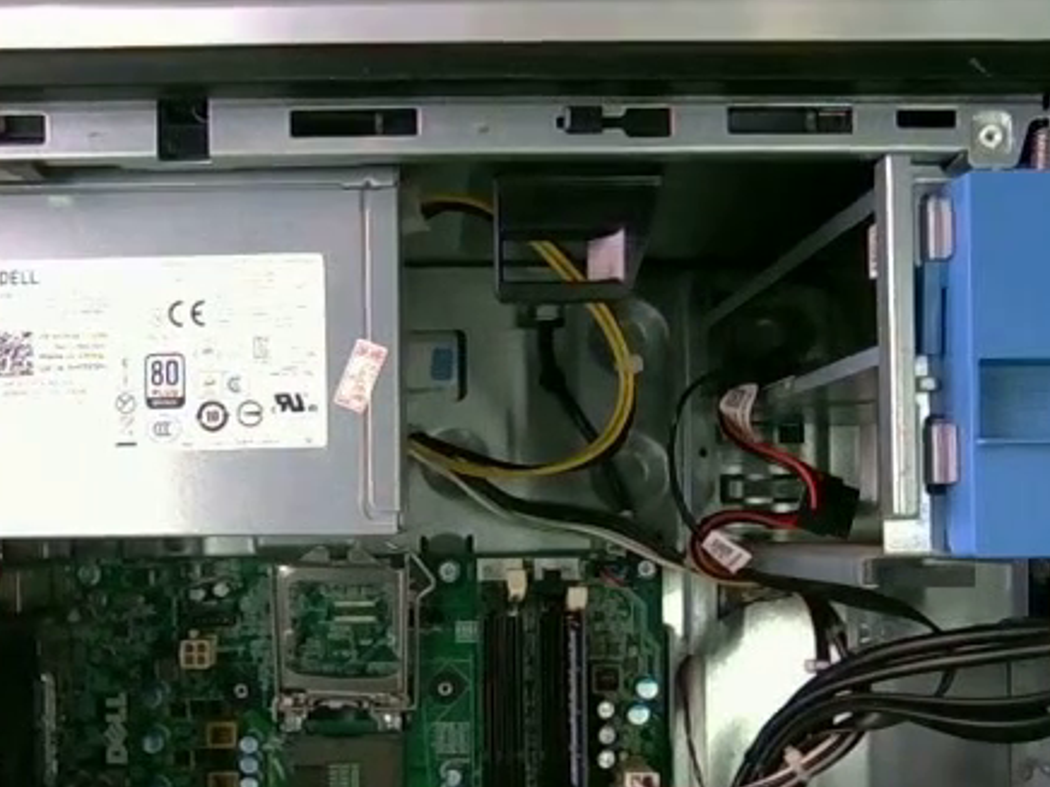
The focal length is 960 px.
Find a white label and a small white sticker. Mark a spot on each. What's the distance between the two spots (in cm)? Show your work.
White label: pixel (193, 352), depth: about 20.9 cm
Small white sticker: pixel (355, 393), depth: about 20.9 cm
Offset in the image plane: about 3.7 cm
Depth offset = 20.9 - 20.9 = 0.0 cm
Distance = sqrt(offset in the image plane^2 + depth offset^2) = sqrt(3.7^2 + 0.0^2) = 3.7 cm
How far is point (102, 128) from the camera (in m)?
0.199
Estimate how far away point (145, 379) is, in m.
0.209
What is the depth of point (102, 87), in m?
0.196
